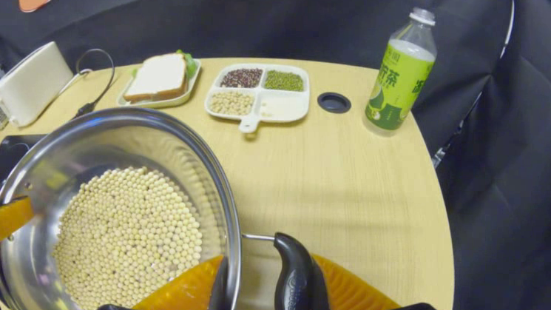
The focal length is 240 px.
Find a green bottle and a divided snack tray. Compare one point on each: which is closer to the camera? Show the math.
Green bottle: pixel (410, 51), depth ≈ 20.5 cm
Divided snack tray: pixel (281, 106), depth ≈ 35.2 cm
Comparison: 20.5 < 35.2
Closer to the camera: green bottle
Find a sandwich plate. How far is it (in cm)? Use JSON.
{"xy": [176, 100], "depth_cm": 37.0}
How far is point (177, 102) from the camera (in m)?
0.375
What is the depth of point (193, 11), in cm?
45.7
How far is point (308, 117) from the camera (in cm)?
35.3
